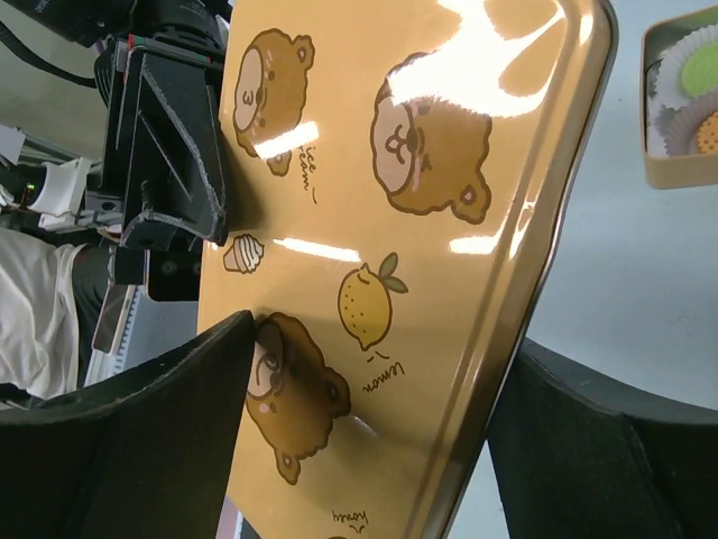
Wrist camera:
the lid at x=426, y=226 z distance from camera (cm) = 10.2
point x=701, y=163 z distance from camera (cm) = 29.5
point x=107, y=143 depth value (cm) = 20.4
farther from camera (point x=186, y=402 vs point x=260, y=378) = point x=260, y=378
